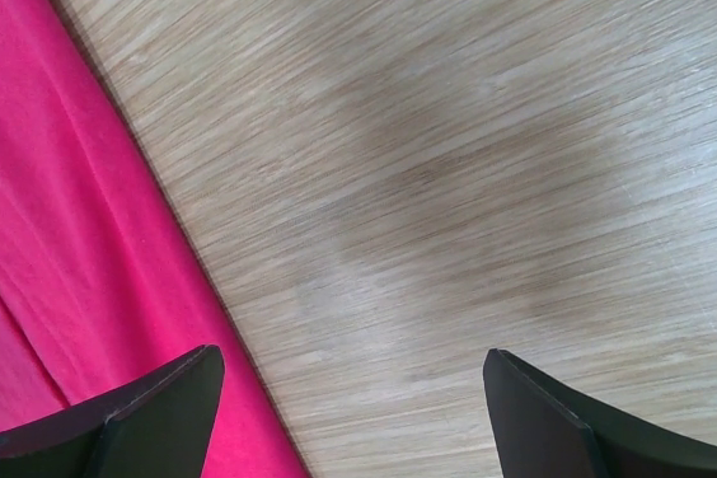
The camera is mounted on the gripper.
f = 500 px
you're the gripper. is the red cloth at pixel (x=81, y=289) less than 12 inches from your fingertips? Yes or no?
yes
